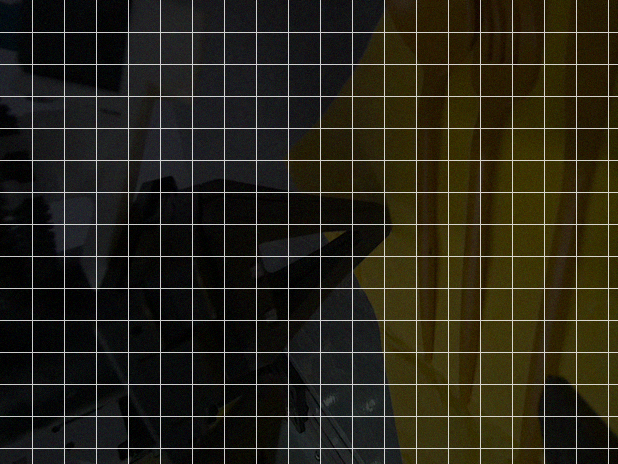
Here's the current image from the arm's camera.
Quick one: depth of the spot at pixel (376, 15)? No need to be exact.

15 cm

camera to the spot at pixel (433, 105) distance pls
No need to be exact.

13 cm

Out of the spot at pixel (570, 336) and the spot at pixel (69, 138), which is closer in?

The spot at pixel (570, 336)

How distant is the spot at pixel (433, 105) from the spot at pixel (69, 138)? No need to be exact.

12 cm

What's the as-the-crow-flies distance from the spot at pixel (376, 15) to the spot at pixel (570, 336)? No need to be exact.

14 cm

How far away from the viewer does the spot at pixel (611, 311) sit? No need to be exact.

10 cm

